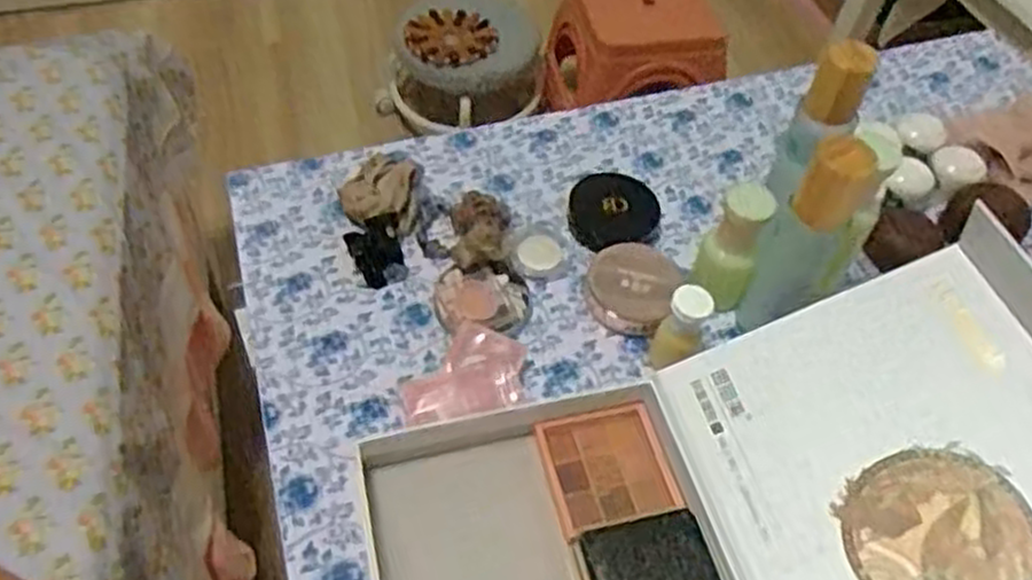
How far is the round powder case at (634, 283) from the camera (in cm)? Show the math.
Edge pixels: (584, 280), (684, 280)
Real size: about 7.3 cm
Apparent size = 684 - 584 = 100 px
Focal length: about 840 px
Depth = focal length * real size / apparent size = 840 * 7.3 / 100 = 61.3 cm
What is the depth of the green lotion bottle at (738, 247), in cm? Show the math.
Edge pixels: (762, 184), (716, 311)
Real size: about 9.4 cm
Apparent size = sqrt((762 - 716)^2 + (311 - 184)^2) = 135 px
Depth = focal length * real size / apparent size = 840 * 9.4 / 135 = 58.5 cm
